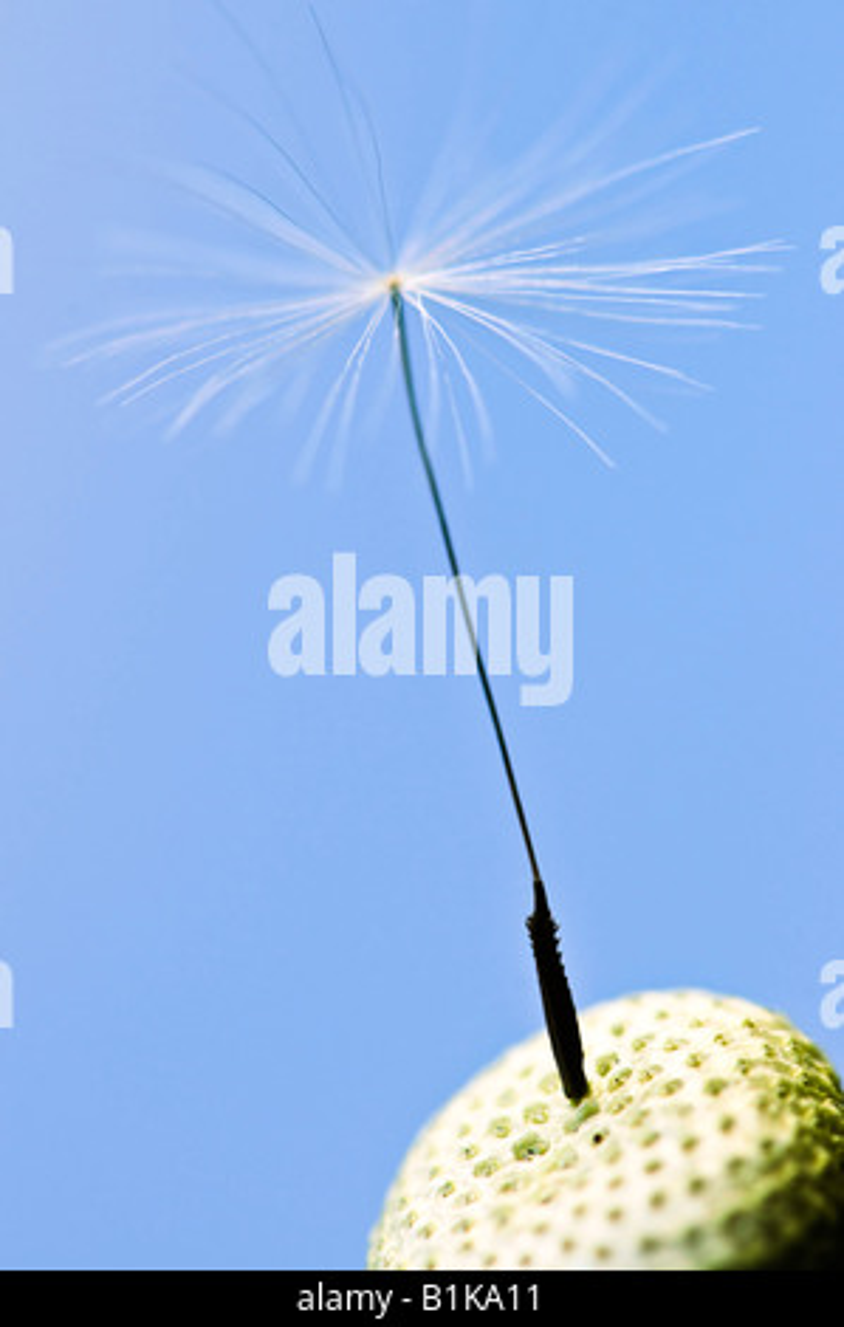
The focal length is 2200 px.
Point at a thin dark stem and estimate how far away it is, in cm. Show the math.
Pixel: (540, 899)
Endpoints: (393, 289), (580, 1096)
Span in the image = √((580 − 393)² + (1096 − 289)²) = 828 px
Real span ≈ 1.2 cm
Distance from the camera = focal length × real span / span in the image = 2200 × 1.2 / 828 = 3.2 cm
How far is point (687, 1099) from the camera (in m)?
0.033
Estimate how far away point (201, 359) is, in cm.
3.8
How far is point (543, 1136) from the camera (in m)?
0.034
